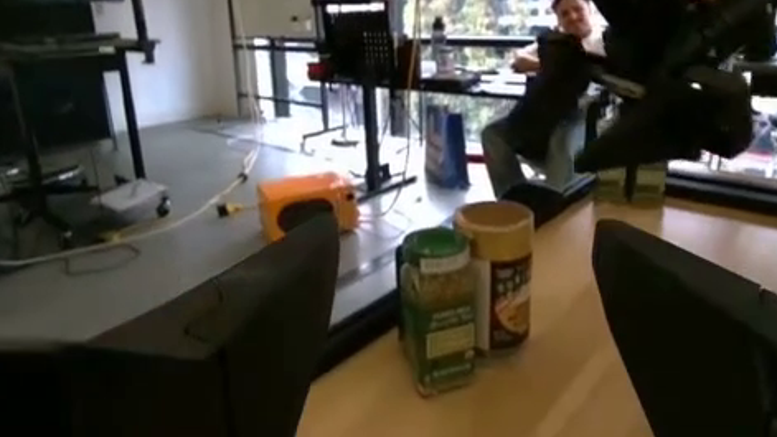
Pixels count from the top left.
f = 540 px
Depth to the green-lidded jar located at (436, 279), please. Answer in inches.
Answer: 13.6 inches
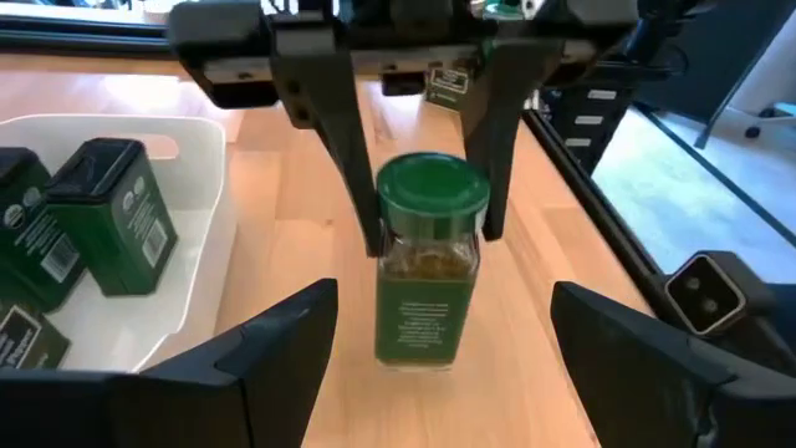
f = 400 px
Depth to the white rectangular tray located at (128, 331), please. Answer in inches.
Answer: 9.5 inches
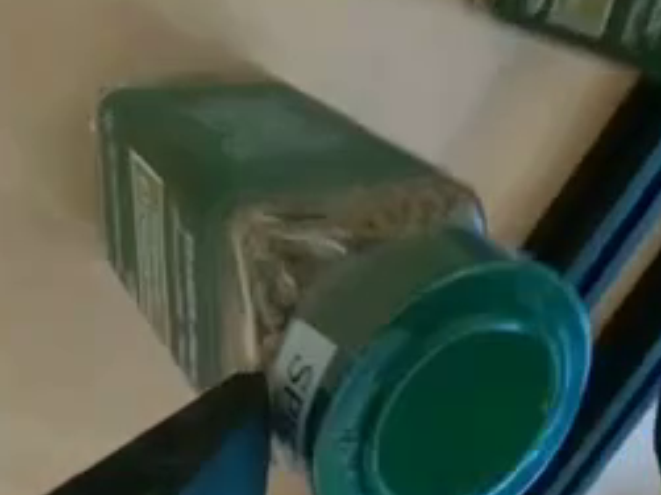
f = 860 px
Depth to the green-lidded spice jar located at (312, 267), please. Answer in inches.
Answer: 4.6 inches
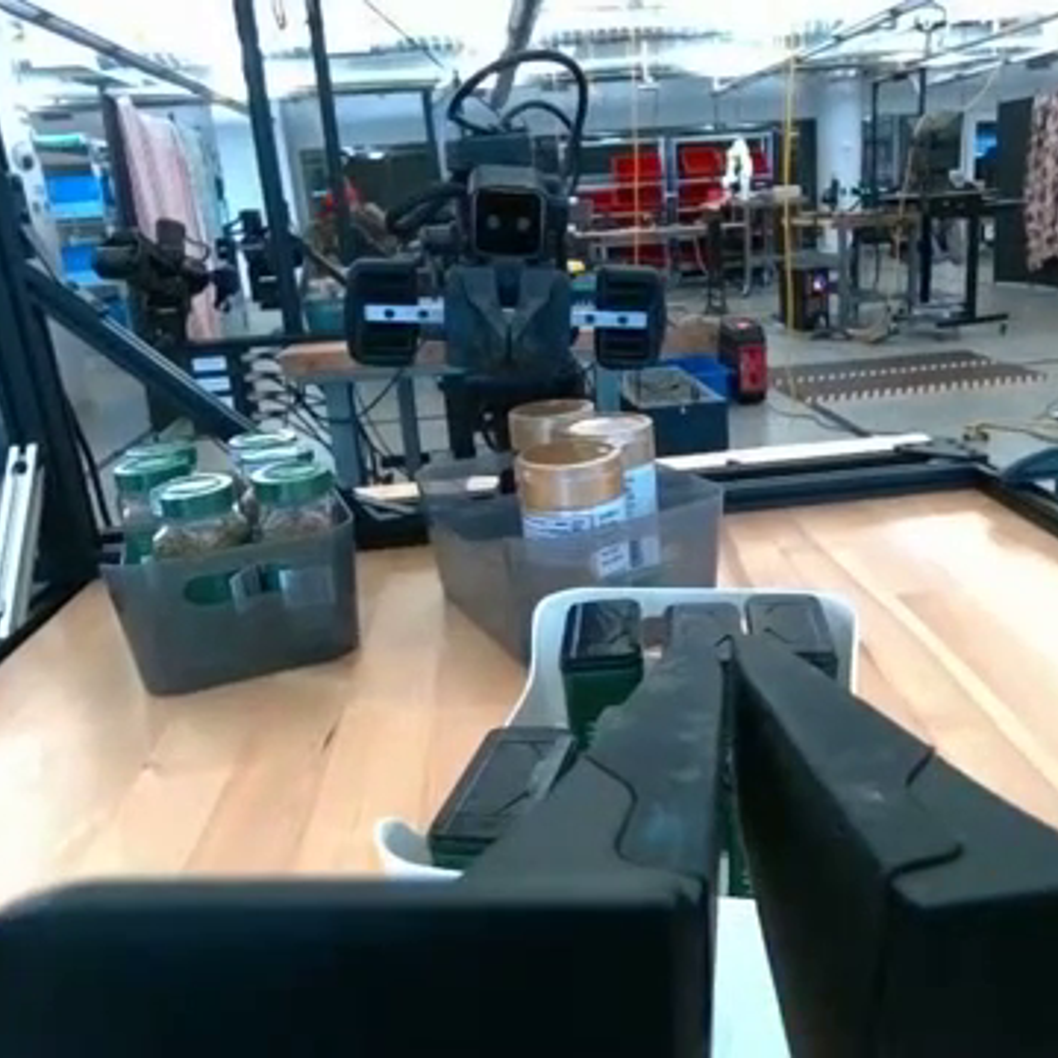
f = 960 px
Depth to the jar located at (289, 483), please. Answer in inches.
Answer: 21.6 inches
